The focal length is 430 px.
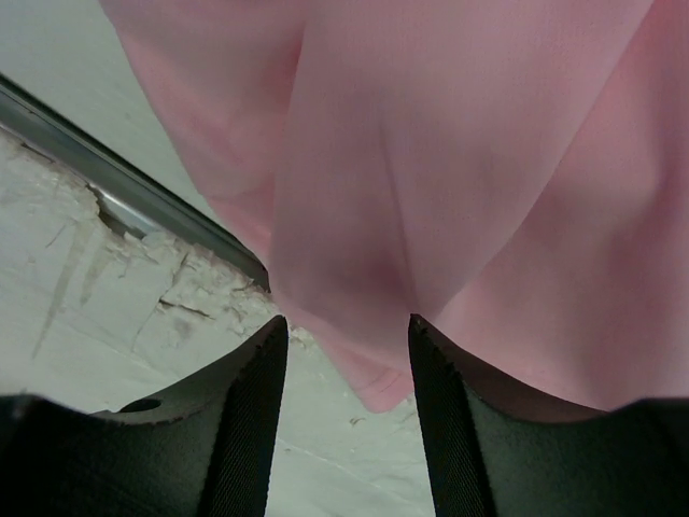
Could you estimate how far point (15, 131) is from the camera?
0.517 ft

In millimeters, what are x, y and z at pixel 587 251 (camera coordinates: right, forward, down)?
(87, 157, -5)

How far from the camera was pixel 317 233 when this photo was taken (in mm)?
153

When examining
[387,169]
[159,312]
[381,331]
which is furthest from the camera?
[159,312]

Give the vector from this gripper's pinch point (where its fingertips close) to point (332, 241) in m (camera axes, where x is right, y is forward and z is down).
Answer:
(-0.006, 0.005, -0.026)

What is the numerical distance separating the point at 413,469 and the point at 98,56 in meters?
0.259

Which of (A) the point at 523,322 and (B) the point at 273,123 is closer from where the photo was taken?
(B) the point at 273,123

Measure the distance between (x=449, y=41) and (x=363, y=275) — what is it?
0.273 feet

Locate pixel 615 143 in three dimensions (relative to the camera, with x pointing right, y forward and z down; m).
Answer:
(0.081, 0.130, -0.038)

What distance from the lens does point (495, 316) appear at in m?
0.181

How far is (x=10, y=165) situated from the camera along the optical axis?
6.36 inches

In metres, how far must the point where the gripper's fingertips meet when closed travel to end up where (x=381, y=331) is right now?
0.030

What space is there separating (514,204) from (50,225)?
184 mm

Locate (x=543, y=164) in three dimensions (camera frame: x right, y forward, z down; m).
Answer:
(0.060, 0.132, -0.032)

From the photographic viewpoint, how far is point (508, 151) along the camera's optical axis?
0.130 metres

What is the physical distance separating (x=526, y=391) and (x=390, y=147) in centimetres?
8.3

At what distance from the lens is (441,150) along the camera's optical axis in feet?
0.434

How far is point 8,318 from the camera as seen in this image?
0.222 m

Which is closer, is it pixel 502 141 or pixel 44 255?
pixel 502 141

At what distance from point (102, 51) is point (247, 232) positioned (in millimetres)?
79

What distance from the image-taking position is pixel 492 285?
173mm

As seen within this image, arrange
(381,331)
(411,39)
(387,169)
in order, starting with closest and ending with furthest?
(411,39)
(387,169)
(381,331)

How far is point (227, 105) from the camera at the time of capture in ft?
0.482

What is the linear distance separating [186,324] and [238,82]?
11.8 centimetres

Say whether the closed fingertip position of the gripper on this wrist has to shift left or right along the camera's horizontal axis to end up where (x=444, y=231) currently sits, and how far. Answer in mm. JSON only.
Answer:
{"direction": "right", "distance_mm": 33}

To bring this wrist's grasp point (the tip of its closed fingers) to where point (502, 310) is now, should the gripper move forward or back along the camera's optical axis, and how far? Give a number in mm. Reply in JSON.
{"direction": "forward", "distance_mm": 30}

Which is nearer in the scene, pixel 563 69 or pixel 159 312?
pixel 563 69
